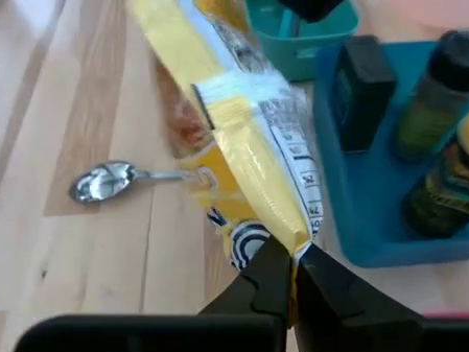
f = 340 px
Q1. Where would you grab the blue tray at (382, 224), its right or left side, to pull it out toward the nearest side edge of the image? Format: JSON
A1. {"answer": "right"}

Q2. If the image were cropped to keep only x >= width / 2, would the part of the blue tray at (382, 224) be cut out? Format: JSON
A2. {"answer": "no"}

